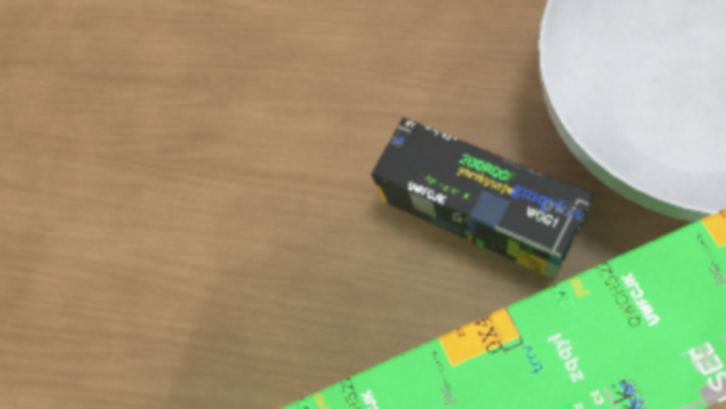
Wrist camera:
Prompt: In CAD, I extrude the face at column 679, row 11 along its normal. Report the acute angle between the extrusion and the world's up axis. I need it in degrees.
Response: ~27 degrees

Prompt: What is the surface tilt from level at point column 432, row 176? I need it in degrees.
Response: ~0 degrees

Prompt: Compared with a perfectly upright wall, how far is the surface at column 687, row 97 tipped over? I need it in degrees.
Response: ~90 degrees

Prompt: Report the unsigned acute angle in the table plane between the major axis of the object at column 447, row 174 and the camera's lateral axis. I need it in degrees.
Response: ~29 degrees

